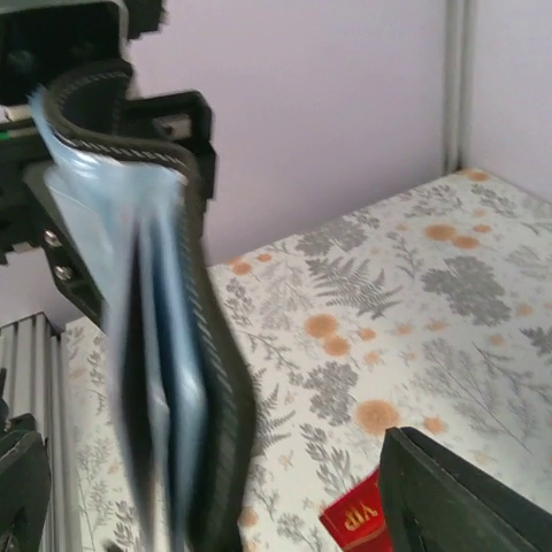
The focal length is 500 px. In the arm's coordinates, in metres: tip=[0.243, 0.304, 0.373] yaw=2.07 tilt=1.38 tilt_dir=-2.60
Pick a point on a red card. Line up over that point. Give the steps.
Red card: pixel (354, 522)
Going straight down, the gripper lands at: (219, 456)
Gap right in the image ≈ 0.036 m
Gap up in the image ≈ 0.162 m (as if seen from straight overhead; perspective puts the point's pixel below the landing spot)
Image right, in the arm's axes = (cos(yaw), sin(yaw)) = (cos(2.07), sin(2.07)) = (-0.479, 0.878)
Image up, in the arm's axes = (-sin(yaw), cos(yaw)) = (-0.878, -0.479)
Move = gap right × image right + gap up × image up = 0.036 × (-0.479, 0.878) + 0.162 × (-0.878, -0.479) = (-0.159, -0.046) m
Goal = tip + move = (0.243, 0.304) + (-0.159, -0.046) = (0.084, 0.258) m
Distance to move = √((-0.159)² + (-0.046)²) = 0.166 m
Already lined up (within 0.02 m)? 0.166 ≥ 0.02, so no
